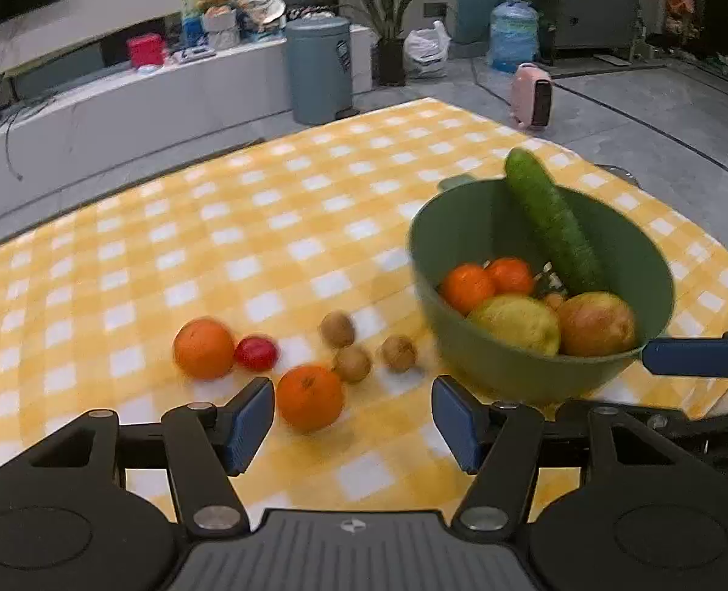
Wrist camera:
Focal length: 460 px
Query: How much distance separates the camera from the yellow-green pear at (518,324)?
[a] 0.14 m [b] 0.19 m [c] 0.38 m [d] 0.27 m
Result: [d]
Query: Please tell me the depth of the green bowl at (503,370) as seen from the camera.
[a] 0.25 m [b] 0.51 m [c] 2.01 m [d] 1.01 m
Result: [a]
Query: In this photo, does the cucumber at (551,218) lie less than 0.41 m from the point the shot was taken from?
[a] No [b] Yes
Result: [b]
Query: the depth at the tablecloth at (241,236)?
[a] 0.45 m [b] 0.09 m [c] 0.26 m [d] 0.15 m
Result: [a]
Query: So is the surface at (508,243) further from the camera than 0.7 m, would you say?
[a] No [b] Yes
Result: [a]
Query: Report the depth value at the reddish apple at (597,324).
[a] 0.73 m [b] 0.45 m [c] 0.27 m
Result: [c]
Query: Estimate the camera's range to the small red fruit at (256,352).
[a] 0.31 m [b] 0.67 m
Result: [a]
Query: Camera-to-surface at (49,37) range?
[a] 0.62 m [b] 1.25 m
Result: [b]
